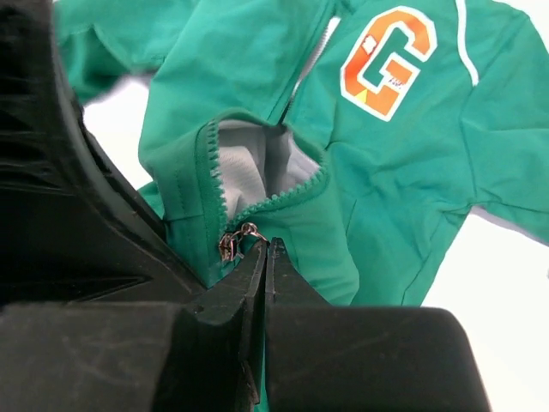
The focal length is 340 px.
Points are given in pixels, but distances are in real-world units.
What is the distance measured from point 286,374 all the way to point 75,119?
0.089 metres

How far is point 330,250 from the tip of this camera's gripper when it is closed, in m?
0.033

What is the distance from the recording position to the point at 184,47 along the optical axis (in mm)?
265

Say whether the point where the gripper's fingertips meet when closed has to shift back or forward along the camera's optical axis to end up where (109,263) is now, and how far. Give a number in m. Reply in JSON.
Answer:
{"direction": "back", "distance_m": 0.046}

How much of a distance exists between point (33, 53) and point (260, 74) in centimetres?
24.1

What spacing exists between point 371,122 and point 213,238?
220 mm

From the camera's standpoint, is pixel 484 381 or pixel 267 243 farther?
pixel 484 381

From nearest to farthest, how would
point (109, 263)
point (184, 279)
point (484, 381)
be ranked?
point (109, 263) < point (184, 279) < point (484, 381)

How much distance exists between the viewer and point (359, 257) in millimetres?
281

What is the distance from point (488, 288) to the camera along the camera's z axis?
0.291 meters

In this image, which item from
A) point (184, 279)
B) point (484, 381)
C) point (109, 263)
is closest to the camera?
point (109, 263)

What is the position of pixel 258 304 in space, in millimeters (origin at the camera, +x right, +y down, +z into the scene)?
(-6, 24, 82)

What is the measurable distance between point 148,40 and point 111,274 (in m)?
0.262

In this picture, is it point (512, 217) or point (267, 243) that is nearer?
point (267, 243)

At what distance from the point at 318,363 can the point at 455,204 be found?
0.974 feet

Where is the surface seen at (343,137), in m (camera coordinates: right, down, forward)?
(0.055, -0.058, 0.300)

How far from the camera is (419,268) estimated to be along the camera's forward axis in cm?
27.6

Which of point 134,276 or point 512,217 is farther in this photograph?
point 512,217

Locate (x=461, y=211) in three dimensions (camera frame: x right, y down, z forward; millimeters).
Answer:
(157, 7, 292)

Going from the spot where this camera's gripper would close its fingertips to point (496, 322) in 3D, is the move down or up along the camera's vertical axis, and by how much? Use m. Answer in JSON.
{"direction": "down", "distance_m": 0.083}

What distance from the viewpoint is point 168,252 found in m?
0.118

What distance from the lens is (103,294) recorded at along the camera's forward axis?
0.108m

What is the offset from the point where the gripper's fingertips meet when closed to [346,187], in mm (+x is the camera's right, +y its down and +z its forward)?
(62, -33, 150)

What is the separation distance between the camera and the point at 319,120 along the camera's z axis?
294 mm

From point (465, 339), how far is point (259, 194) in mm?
136

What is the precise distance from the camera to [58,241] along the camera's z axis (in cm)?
8.8

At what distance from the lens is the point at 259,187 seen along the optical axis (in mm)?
164
